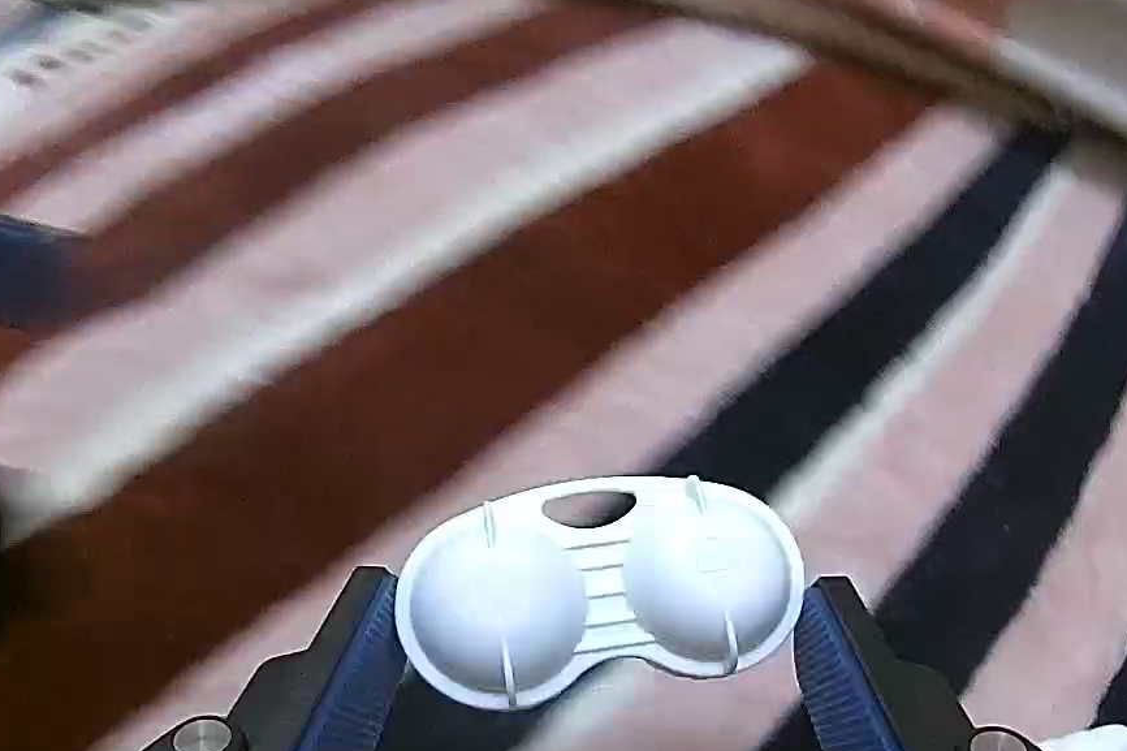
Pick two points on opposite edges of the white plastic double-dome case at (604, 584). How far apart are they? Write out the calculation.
Actual size ≈ 5.7 cm
Edges: (396, 618), (799, 554)
Size in the image = √((799 − 396)² + (618 − 554)²) = 408 px
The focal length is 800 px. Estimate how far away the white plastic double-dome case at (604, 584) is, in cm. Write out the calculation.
Depth = focal length × actual size ÷ size in the image = 800 × 5.7 ÷ 408 = 11.2 cm
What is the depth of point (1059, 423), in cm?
22.2
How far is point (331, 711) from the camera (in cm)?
8.2
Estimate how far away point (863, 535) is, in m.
0.20
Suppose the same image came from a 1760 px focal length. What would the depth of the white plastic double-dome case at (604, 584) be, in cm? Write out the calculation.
Depth = focal length × actual size ÷ size in the image = 1760 × 5.7 ÷ 408 = 24.6 cm
